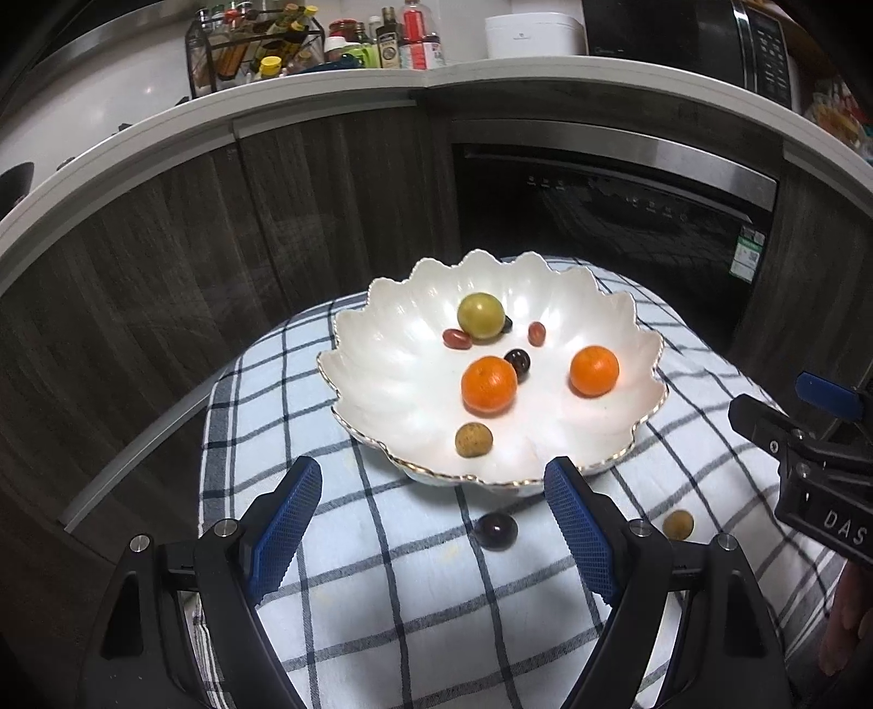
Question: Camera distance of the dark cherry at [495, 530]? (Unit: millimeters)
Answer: I'd say 190 millimeters.

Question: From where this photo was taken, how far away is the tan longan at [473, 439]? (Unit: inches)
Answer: Looks like 9.2 inches.

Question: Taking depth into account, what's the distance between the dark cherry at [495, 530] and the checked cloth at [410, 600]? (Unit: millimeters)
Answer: Best guess: 71 millimeters.

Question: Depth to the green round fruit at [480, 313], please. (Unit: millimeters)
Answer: About 319 millimeters.

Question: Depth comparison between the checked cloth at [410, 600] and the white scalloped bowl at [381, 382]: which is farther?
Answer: The white scalloped bowl sits farther back.

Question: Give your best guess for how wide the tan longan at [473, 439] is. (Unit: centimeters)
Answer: I'd estimate 2.8 centimeters.

